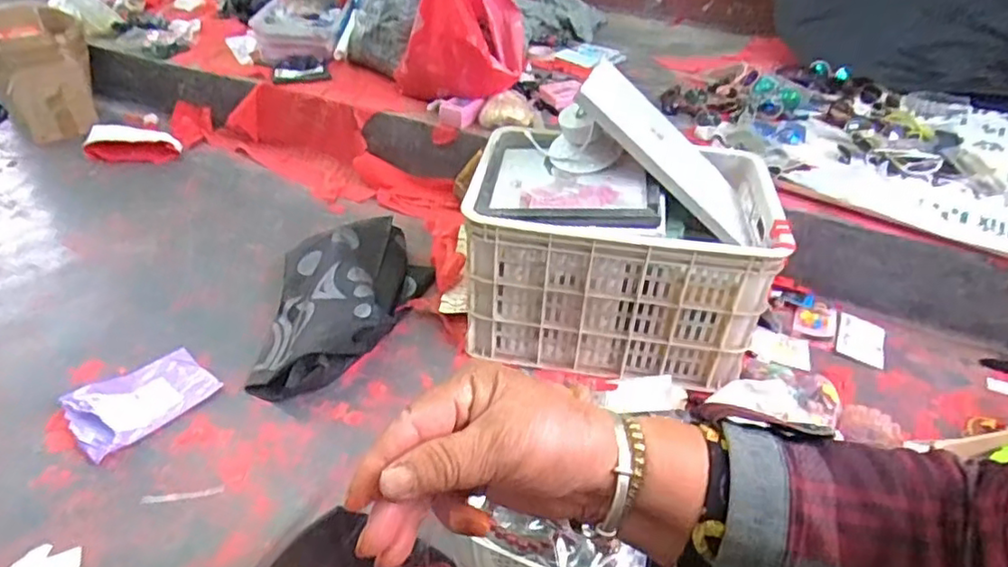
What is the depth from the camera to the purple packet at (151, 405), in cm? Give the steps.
Edge pixels: (75, 441), (206, 369)
Physical size across the view ≈ 24.3 cm
Size in the image = √((206 - 75)² + (441 - 369)²) = 149 px
Focal length ≈ 620 px
Depth = focal length × physical size / size in the image = 620 × 24.3 / 149 = 101.1 cm
